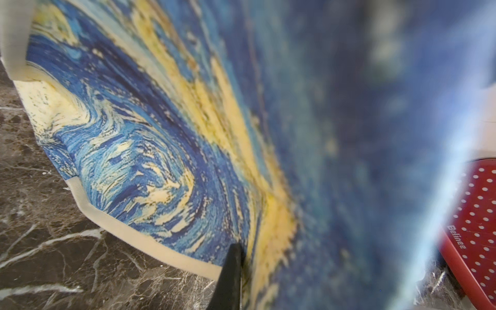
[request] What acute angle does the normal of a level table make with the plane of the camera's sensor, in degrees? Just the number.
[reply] 53
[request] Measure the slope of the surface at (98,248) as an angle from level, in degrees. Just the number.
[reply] 0
